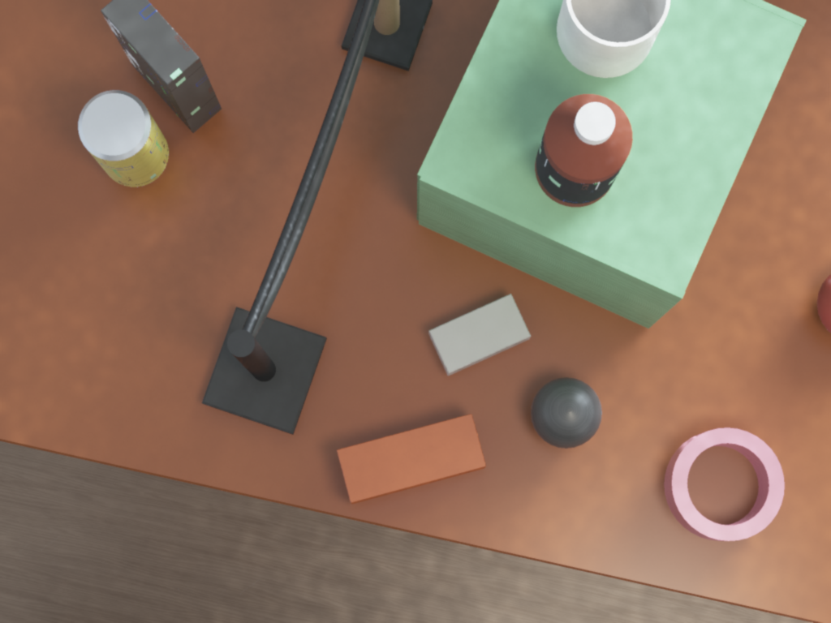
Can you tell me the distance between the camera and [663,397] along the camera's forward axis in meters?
1.615

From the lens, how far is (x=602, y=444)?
63.33 inches

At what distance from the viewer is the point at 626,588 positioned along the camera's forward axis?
7.828 feet

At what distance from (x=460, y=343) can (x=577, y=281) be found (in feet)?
0.418

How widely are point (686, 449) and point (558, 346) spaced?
16.0 centimetres

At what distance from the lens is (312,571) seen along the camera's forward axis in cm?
238.8

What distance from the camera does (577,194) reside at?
1.379m

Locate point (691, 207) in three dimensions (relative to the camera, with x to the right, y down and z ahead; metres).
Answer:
(0.235, -0.089, 1.433)

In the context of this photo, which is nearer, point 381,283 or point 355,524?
point 381,283

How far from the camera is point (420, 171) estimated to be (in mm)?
1436

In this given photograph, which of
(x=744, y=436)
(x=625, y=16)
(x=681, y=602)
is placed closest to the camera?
(x=625, y=16)

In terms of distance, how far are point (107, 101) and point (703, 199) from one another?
1.780 ft

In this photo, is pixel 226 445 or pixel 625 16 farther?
pixel 226 445

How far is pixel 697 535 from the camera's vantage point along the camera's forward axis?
1.596 m

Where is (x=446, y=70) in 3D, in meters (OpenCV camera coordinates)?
(0.031, -0.238, 1.658)

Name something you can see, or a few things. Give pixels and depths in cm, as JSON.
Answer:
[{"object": "bottle", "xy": [583, 150], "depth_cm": 130.1}]

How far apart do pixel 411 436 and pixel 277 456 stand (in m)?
0.136

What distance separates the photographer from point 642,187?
1435mm
